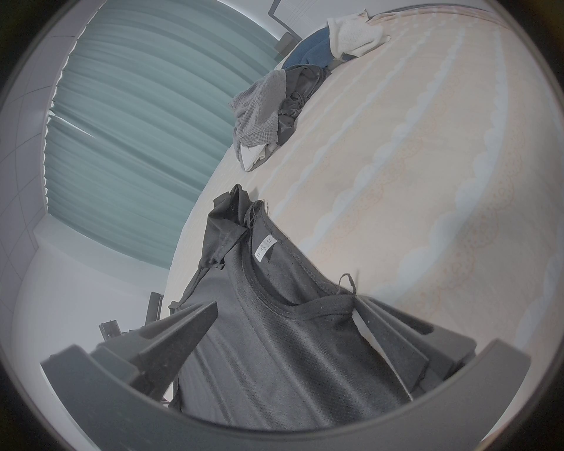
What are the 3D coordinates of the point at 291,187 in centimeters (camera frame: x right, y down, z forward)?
(1.4, -5.0, 19.5)

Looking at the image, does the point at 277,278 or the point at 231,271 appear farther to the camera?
the point at 231,271

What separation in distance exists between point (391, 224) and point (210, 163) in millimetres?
1680

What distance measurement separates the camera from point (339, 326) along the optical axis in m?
0.085

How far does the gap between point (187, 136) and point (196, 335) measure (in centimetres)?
166.0

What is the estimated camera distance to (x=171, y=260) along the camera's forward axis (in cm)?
212.2

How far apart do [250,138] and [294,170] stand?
13.2 centimetres

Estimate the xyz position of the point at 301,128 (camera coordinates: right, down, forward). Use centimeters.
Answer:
(3.7, -17.9, 24.9)

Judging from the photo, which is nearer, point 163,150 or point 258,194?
point 258,194

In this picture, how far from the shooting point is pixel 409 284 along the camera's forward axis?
0.223 ft

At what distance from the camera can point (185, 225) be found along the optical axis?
4.210ft

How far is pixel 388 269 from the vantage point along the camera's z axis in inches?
3.19

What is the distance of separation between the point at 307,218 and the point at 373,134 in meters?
0.111

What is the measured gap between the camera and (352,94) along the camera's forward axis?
0.576 ft

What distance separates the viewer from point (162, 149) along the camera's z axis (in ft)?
3.801

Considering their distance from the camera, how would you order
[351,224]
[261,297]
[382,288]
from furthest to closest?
[261,297], [351,224], [382,288]

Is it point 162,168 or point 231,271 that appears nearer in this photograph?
point 231,271

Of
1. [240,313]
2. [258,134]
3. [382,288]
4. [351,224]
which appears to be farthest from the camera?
[258,134]

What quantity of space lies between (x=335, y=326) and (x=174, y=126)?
1.733m

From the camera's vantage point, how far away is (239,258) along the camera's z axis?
188mm

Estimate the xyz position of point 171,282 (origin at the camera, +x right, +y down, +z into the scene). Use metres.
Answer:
(-0.662, 0.343, 0.762)

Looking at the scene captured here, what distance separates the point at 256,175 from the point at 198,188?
1.548 metres

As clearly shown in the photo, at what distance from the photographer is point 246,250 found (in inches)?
7.86
